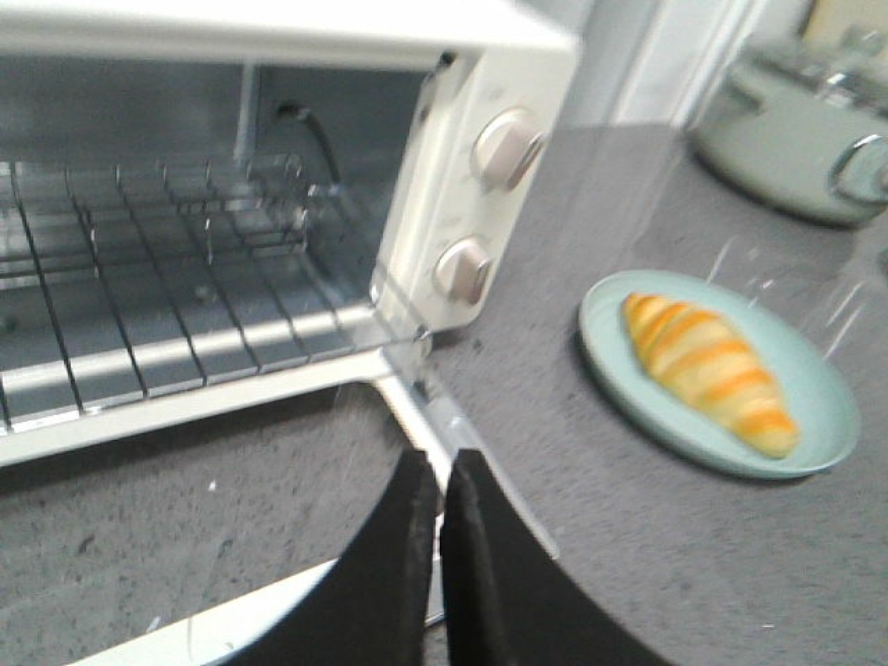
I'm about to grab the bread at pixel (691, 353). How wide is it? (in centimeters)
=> The bread at pixel (691, 353): about 6.1 centimeters.
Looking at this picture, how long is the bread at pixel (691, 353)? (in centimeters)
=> I'd put the bread at pixel (691, 353) at 14.5 centimeters.
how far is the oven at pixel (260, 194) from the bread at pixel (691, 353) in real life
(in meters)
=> Straight line: 0.314 meters.
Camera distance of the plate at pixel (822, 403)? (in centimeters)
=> Maybe 51.4 centimeters.
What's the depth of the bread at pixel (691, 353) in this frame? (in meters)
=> Maybe 0.466 meters.
